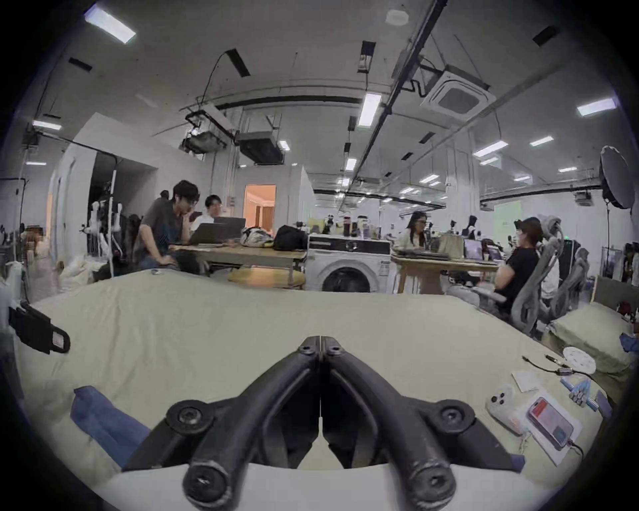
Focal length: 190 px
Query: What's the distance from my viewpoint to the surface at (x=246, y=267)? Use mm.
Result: 2164mm.
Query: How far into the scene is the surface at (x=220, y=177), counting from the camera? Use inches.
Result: 205in.
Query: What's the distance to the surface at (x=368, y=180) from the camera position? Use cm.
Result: 785cm.
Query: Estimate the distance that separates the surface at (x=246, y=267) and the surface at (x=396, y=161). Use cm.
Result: 833cm.
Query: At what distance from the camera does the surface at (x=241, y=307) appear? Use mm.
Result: 665mm.
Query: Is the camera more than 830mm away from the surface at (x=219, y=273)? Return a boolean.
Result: True
